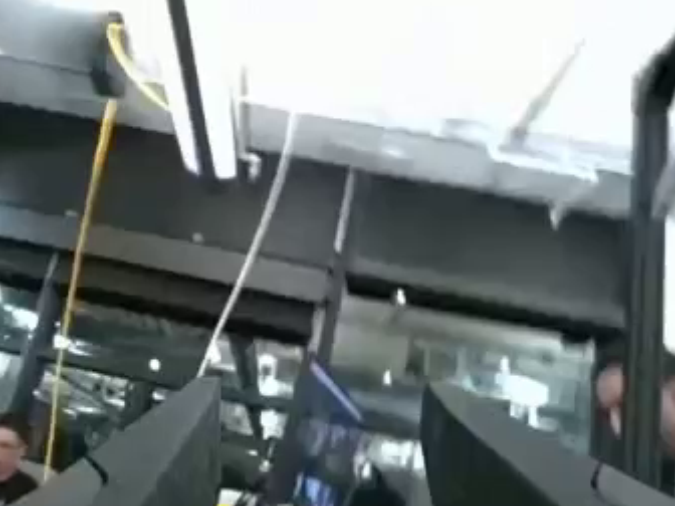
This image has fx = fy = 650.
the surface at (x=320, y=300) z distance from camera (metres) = 3.37
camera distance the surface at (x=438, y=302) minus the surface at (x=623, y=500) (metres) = 3.43
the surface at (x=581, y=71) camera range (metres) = 2.76
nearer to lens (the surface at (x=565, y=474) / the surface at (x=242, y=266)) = surface at (x=565, y=474)
